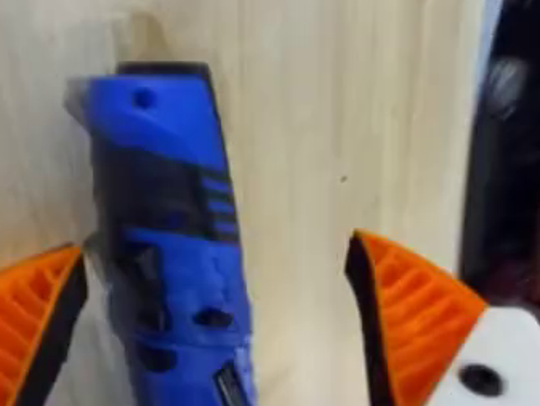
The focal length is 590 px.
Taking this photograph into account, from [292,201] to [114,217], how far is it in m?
0.130

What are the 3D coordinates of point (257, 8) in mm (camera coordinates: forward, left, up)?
(243, 6, 79)

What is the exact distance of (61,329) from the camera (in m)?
0.174

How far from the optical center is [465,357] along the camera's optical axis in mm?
163

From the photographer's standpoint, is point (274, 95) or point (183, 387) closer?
point (183, 387)

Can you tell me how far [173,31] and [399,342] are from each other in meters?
0.130

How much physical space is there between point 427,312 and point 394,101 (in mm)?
201

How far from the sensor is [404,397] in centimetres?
15.4

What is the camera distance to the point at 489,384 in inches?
6.15

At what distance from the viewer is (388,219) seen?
390 mm

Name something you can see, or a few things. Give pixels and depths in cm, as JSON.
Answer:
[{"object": "blue screwdriver", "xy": [175, 315], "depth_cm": 19.6}]

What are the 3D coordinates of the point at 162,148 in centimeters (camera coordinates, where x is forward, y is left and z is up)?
(17.2, 3.2, 1.6)

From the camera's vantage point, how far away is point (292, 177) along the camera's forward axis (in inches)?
11.55

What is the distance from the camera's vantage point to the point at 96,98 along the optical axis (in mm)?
168

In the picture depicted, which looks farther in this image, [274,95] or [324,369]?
[324,369]

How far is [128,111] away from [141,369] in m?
0.100

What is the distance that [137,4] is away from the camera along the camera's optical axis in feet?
0.638

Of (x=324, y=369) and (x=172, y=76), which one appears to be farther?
(x=324, y=369)
